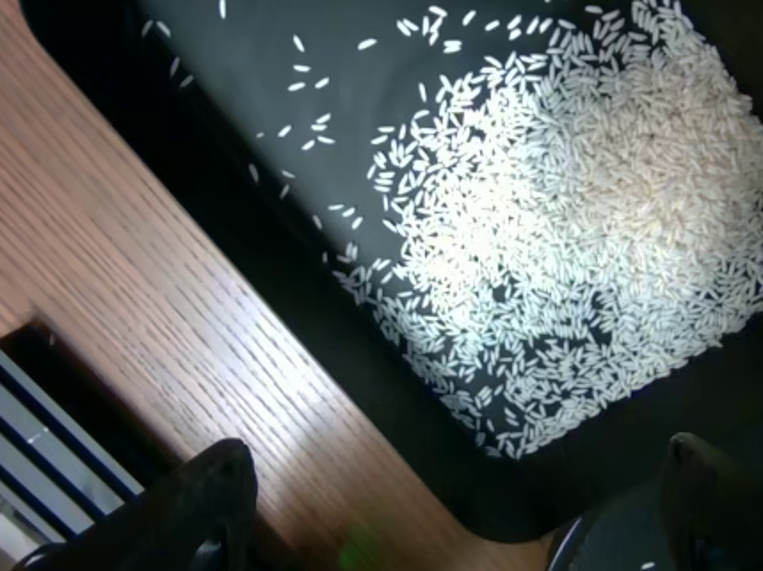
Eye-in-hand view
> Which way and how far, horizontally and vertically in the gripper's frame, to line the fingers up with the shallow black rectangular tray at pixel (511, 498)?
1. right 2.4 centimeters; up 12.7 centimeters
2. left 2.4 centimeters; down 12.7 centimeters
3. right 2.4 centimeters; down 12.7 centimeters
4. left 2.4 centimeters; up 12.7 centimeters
3. right 2.4 centimeters; down 12.7 centimeters
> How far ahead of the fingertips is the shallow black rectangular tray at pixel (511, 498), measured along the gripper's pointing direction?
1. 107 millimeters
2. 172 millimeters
1. 107 millimeters
